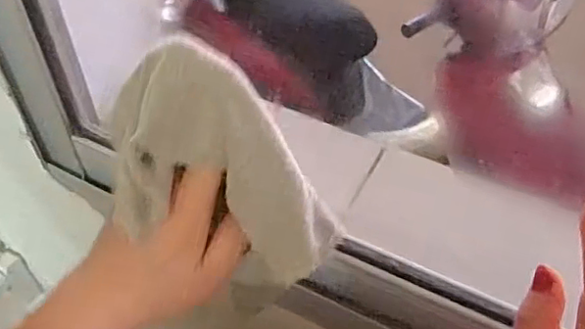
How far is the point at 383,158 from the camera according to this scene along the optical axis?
57.6cm

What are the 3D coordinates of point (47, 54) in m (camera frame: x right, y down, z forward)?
(-0.175, -0.079, 0.417)

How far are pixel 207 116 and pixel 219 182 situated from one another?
3.9cm

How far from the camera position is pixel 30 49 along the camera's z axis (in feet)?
1.360

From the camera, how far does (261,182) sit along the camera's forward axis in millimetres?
336

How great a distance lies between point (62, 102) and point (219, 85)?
18.6 centimetres

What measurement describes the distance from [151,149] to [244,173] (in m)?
0.054

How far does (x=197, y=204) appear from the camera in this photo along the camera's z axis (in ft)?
1.104

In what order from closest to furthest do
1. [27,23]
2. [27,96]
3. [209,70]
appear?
[209,70] → [27,23] → [27,96]

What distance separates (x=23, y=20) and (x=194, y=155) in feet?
0.563

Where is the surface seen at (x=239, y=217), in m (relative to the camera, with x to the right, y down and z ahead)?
(-0.031, 0.031, 0.343)

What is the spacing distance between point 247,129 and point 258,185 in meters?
0.033

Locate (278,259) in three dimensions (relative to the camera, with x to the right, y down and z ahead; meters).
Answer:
(-0.008, 0.057, 0.350)

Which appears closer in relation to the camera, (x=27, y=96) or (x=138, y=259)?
(x=138, y=259)

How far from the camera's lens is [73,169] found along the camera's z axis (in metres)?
0.495

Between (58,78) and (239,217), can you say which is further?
(58,78)

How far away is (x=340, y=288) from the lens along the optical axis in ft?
1.364

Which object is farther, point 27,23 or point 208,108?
point 27,23

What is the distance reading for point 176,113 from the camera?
1.048ft

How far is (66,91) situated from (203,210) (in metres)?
0.179

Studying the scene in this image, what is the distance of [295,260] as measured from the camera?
0.347 metres

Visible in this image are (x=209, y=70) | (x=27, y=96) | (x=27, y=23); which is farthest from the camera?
(x=27, y=96)

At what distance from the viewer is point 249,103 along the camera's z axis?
326 mm
